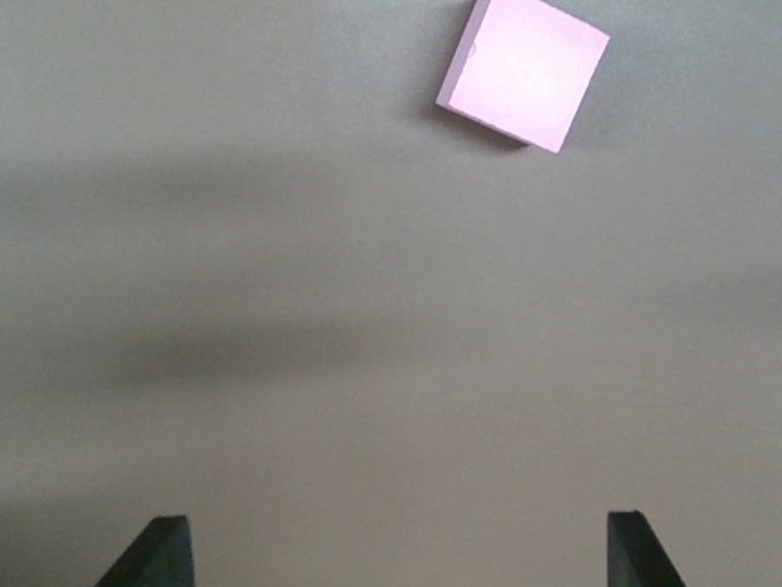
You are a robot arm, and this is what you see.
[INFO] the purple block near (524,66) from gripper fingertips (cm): 23
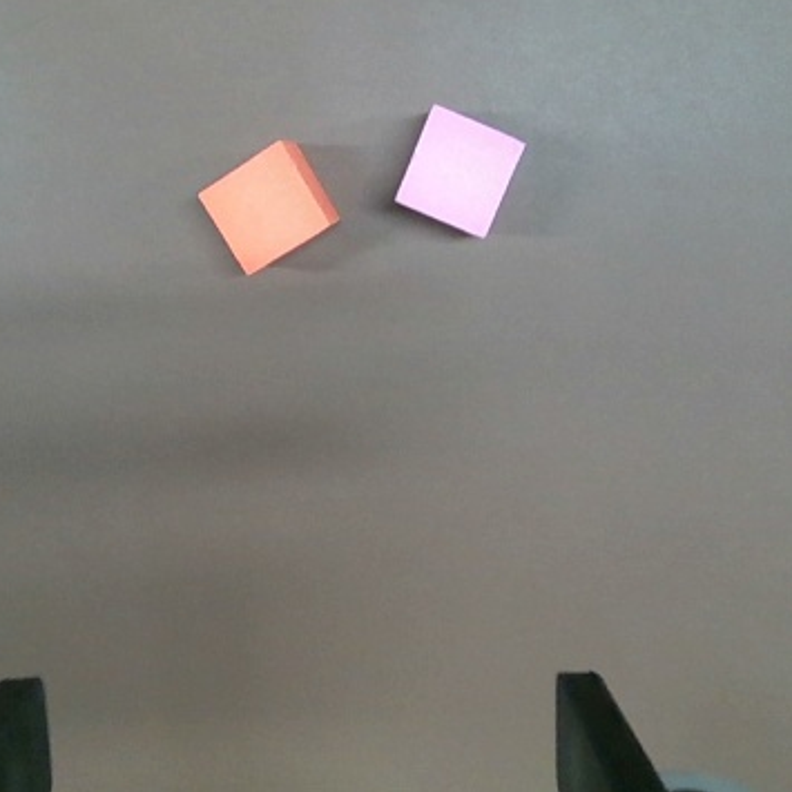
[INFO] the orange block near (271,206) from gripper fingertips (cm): 40
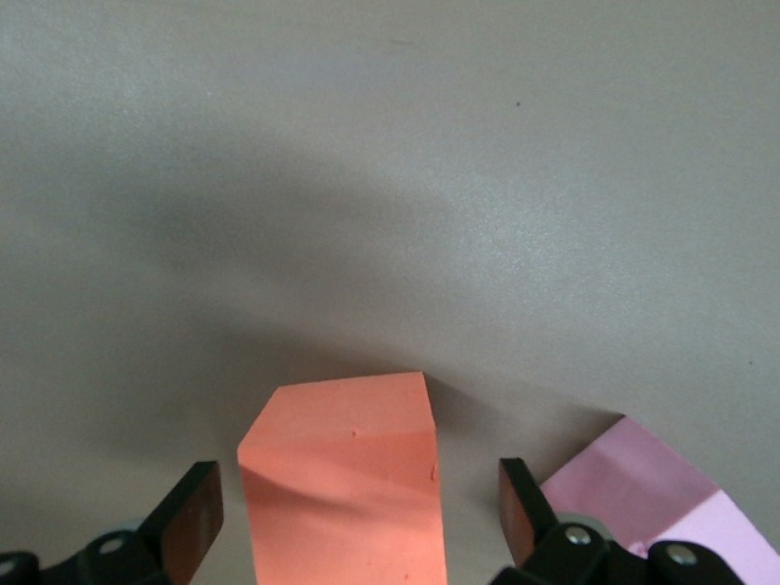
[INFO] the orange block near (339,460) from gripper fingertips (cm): 3
